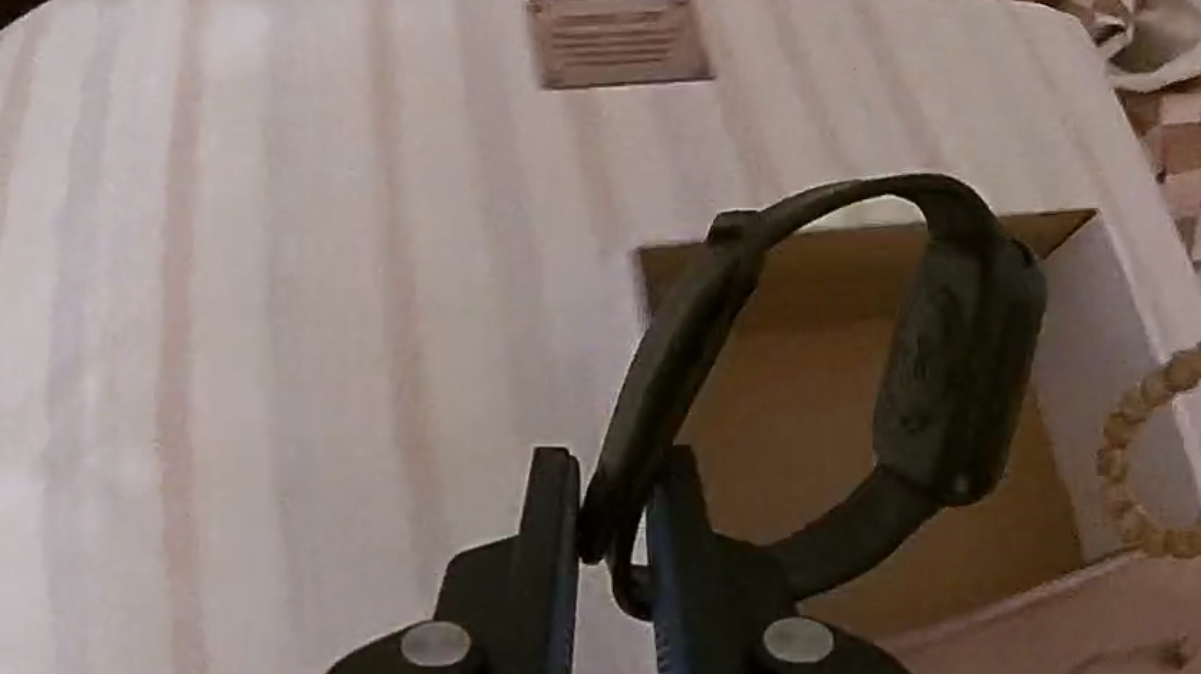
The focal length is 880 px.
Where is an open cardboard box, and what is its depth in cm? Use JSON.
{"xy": [802, 392], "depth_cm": 30.4}
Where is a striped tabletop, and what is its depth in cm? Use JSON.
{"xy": [256, 301], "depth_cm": 29.3}
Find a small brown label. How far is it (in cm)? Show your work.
Position in the image: (622, 43)
Edges: (533, 44), (702, 35)
Size in pixels = √((702 - 533)² + (44 - 35)²) = 169 px
True size ≈ 7.5 cm
Distance = focal length · true size / size in pixels = 880 · 7.5 / 169 = 39.1 cm
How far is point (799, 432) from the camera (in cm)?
29.6
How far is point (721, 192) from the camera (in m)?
0.34
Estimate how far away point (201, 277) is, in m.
0.29
